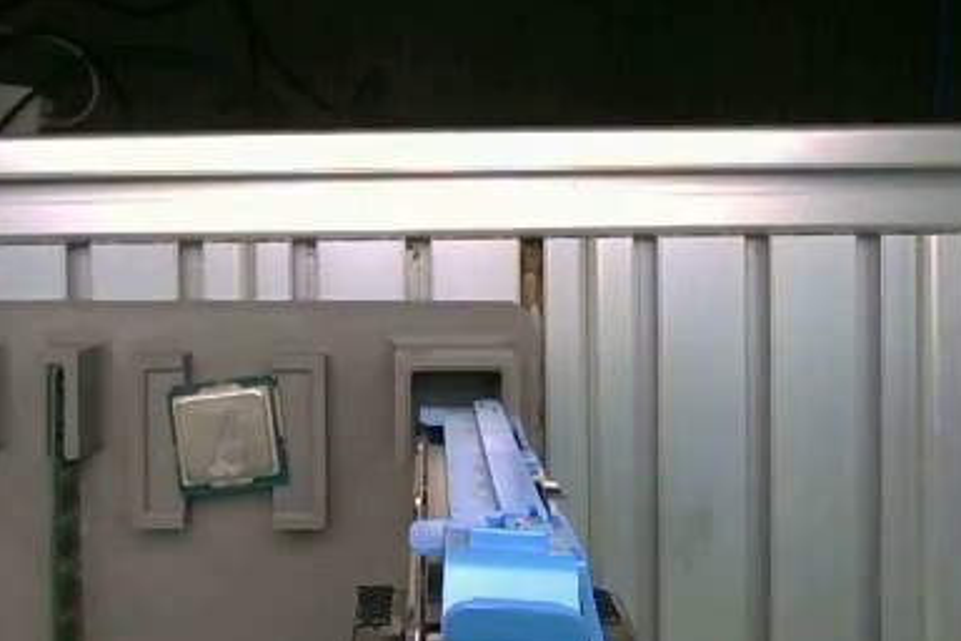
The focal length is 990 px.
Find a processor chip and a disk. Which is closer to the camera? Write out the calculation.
Processor chip: at (231, 436), depth ~ 32.8 cm
Disk: at (494, 487), depth ~ 17.7 cm
Comparison: 17.7 < 32.8
Closer to the camera: disk
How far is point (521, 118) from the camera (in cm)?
119.3
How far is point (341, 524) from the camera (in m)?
0.339
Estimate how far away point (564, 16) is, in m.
1.192
